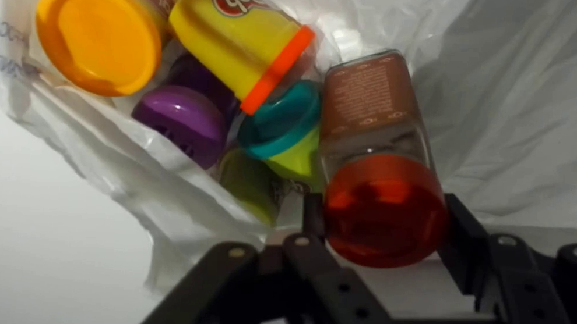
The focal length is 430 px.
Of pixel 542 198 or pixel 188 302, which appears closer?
pixel 188 302

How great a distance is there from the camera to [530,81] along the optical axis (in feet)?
0.71

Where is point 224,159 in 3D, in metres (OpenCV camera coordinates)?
(-0.033, -0.002, 0.225)

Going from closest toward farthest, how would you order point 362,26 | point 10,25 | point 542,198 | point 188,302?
point 188,302 < point 10,25 < point 362,26 < point 542,198

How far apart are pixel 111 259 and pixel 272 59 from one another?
0.886 ft

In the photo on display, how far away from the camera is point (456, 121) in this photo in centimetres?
23.1

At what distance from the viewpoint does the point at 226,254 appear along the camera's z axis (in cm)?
11.7

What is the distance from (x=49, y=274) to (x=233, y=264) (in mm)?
363

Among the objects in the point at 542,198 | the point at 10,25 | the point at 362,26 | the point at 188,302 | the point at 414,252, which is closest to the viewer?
the point at 188,302

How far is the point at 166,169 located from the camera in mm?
194

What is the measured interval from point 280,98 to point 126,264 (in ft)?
0.80

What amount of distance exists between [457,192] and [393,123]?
112 millimetres

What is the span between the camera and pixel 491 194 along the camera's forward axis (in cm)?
25.7

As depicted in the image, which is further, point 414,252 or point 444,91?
point 444,91

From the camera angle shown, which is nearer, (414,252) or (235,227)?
(414,252)

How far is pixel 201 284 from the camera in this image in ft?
0.34

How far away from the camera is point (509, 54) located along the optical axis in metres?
0.21

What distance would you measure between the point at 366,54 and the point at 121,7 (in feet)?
0.38

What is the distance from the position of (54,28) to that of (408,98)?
153mm

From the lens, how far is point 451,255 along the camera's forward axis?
0.15 metres

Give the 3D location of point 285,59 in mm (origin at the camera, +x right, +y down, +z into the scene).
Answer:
(-1, -45, 185)

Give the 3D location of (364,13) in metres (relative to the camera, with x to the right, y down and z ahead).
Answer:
(0.037, -0.072, 0.204)

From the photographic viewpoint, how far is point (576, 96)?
219 mm
